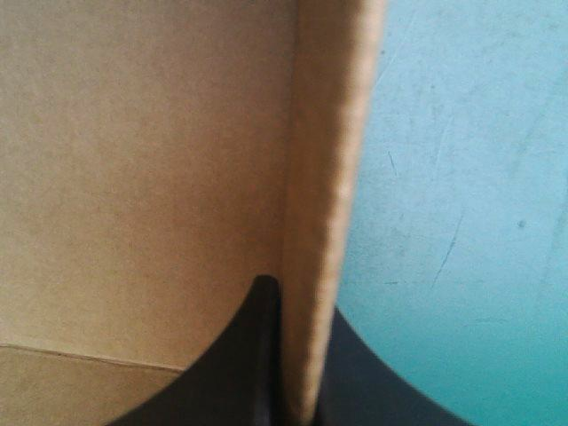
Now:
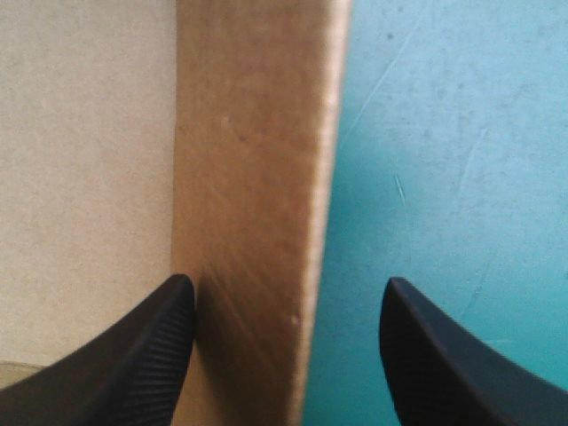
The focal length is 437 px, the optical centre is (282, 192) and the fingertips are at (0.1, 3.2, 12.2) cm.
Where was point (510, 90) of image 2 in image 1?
[467, 89]
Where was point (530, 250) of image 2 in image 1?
[490, 206]
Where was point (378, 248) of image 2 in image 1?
[379, 208]
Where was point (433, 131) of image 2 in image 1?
[415, 119]
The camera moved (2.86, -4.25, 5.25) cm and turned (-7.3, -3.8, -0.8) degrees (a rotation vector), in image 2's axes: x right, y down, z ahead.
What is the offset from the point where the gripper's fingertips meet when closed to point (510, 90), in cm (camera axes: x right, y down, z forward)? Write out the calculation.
In image 1: (467, 89)
Lens distortion: small
Without the rotation = (467, 89) rotated by (7.3, 3.8, 0.8) degrees = (513, 27)
Parallax in y = 27 - 90 = -63 px
Pixels from centre = 27 - 192 = -165 px
Depth = (focal length * move down - pixels from centre * move ahead) / parallax = (437 * (-4.25) - (-165) * 5.25) / (-63) = (-1857.25 - (-866.25)) / (-63) = -991 / (-63) = 15.7 cm
Right of the camera ~ 8.0 cm
Down from the camera ~ -3.6 cm
From the fingertips = (right, down, depth) - fingertips = (8.0, -3.6, 15.7) - (0.1, 3.2, 12.2) = (7.9, -6.8, 3.5) cm
Would the fingertips close on that exact spot? no
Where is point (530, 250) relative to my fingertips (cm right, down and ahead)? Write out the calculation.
In image 1: (490, 206)
Lens distortion: small
Without the rotation = (490, 206) rotated by (7.3, 3.8, 0.8) degrees = (528, 153)
Parallax in y = 153 - 250 = -97 px
Pixels from centre = 153 - 192 = -39 px
Depth = (focal length * move down - pixels from centre * move ahead) / parallax = (437 * (-4.25) - (-39) * 5.25) / (-97) = (-1857.25 - (-204.75)) / (-97) = -1652.5 / (-97) = 17.0 cm
Right of the camera = (x - centre x) * depth / focal length = (530 - 282) * 17.0 / 437 = 9.6 cm
Down from the camera = (y - centre y) * depth / focal length = (250 - 192) * 17.0 / 437 = 2.3 cm
From the fingertips = (right, down, depth) - fingertips = (9.6, 2.3, 17.0) - (0.1, 3.2, 12.2) = (9.5, -0.9, 4.8) cm
Would the fingertips close on that exact spot? no
